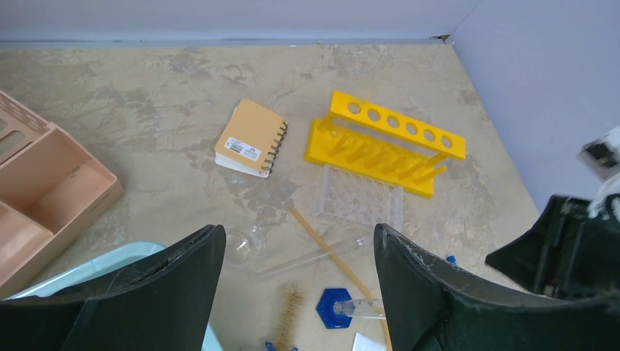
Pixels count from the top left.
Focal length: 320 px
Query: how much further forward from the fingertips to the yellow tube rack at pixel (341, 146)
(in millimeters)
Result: 289 mm.
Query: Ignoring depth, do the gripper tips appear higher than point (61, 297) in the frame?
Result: Yep.
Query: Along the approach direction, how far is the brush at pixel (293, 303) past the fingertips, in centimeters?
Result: 7.6 cm.
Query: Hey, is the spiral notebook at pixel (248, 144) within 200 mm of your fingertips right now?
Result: Nope.
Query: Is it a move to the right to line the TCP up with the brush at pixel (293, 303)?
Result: Nope.
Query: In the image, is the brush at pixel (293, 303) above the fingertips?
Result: Nope.
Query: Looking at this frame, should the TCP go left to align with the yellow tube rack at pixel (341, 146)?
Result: Nope.
